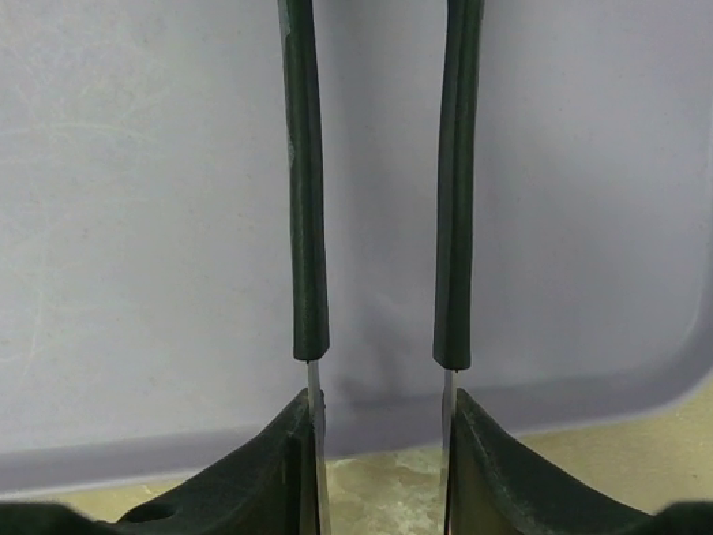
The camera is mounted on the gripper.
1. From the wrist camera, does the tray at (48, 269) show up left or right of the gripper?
left
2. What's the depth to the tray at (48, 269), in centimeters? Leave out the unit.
14.8
